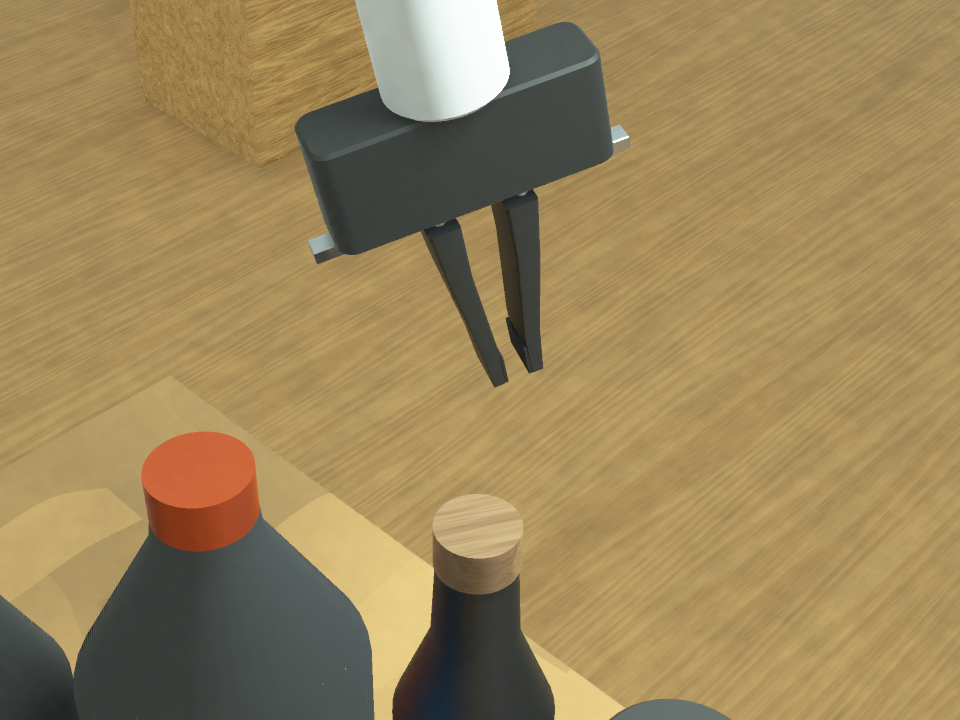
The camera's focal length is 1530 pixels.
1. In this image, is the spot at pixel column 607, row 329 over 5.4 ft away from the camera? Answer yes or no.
yes
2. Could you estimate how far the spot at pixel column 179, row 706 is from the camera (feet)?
1.4 ft
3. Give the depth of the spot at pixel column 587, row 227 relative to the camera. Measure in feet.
8.1 ft
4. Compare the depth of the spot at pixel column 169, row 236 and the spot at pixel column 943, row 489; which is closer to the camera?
the spot at pixel column 943, row 489
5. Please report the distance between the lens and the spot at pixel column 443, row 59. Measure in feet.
1.7 ft
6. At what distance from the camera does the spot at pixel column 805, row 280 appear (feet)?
7.7 ft
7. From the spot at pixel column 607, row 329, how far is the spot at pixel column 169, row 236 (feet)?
2.3 ft
